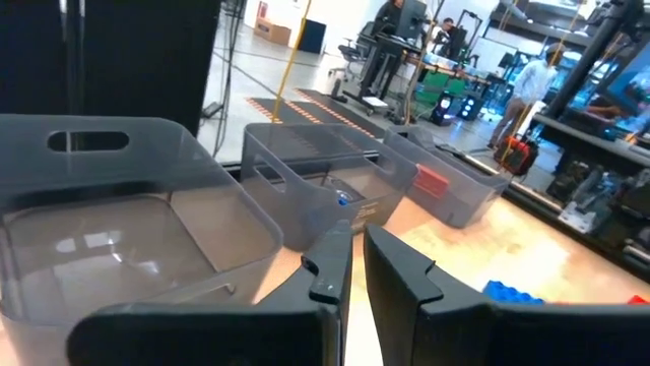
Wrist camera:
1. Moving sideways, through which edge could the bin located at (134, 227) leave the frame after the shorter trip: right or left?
left
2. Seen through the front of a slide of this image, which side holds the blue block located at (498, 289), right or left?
right
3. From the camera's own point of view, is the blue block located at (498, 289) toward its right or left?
right
